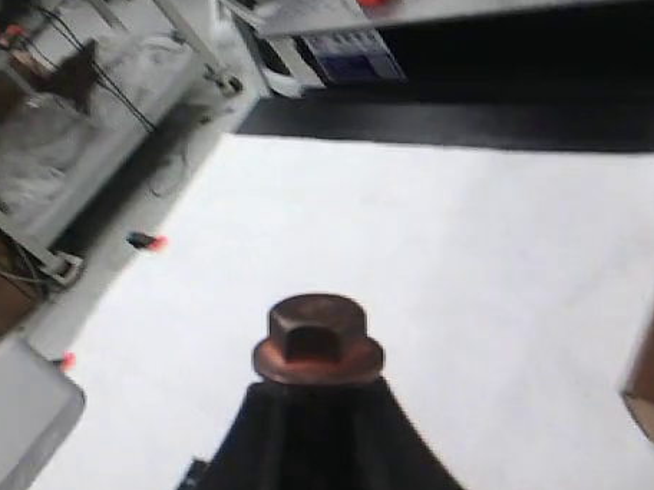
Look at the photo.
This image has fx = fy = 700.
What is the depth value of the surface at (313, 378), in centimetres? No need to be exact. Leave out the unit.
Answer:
10
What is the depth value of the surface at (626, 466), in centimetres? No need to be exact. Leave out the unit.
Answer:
37
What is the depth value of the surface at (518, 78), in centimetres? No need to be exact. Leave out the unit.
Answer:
61
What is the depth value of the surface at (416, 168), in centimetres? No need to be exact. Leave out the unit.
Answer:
61
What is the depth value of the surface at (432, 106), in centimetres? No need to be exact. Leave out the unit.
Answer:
65
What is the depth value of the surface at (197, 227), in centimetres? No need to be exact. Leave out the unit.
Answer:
74
